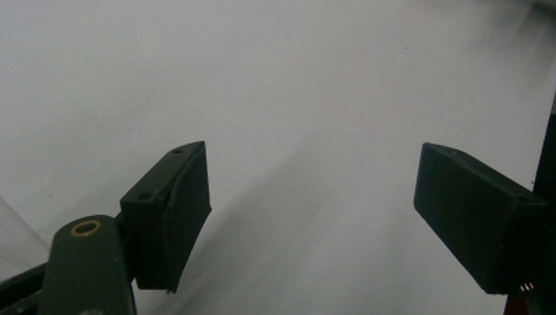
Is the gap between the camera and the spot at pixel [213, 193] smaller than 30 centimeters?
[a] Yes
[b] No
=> [a]
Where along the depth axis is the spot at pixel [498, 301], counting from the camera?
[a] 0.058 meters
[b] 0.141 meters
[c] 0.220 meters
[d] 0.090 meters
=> [b]
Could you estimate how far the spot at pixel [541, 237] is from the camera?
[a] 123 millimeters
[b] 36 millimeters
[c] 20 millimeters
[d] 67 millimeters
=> [d]
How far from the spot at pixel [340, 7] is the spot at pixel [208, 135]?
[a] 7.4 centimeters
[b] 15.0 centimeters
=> [b]
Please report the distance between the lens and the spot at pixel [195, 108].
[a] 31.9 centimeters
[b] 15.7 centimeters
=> [b]
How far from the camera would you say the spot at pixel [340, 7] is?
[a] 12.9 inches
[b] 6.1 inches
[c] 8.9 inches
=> [c]
